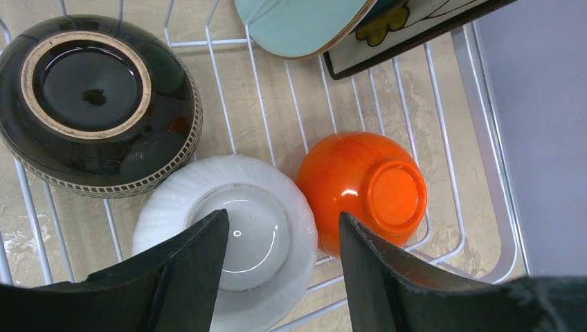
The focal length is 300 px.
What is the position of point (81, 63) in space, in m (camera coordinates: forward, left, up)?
(0.141, 0.103, 0.050)

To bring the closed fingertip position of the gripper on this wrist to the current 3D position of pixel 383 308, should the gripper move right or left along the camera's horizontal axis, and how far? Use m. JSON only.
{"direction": "right", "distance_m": 0.029}

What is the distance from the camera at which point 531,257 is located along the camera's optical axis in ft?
1.341

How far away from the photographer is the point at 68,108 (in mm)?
139

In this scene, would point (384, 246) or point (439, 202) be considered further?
point (439, 202)

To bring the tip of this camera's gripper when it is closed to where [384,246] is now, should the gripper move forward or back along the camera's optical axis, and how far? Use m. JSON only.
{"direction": "back", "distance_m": 0.051}

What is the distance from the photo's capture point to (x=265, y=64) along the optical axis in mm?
267

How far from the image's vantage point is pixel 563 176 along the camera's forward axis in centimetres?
36.6

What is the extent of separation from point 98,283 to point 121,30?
150 mm

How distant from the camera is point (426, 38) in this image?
0.635 ft

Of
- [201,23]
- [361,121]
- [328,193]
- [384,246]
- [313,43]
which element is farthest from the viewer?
[361,121]

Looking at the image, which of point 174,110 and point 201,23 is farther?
point 201,23

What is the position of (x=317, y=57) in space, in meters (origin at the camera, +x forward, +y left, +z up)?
(0.283, -0.019, 0.104)

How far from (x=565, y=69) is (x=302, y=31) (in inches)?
13.52

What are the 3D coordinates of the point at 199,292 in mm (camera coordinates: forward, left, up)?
(103, 34, -43)

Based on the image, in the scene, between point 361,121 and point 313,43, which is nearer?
point 313,43

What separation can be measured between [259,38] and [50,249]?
212 mm

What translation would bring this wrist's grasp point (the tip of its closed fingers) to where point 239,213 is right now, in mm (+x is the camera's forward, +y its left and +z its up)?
(1, 22, 1)

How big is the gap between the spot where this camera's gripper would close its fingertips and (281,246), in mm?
18

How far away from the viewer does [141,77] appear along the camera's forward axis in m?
0.151

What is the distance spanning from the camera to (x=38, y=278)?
0.200 meters

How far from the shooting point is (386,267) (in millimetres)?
79

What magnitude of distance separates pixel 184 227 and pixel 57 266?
0.133 metres

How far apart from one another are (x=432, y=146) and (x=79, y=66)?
1.059ft

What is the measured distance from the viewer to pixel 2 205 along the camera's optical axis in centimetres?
19.5

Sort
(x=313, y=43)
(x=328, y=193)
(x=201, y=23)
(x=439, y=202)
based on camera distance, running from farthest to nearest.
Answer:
(x=439, y=202) → (x=201, y=23) → (x=328, y=193) → (x=313, y=43)

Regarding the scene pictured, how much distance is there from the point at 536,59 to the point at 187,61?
0.408m
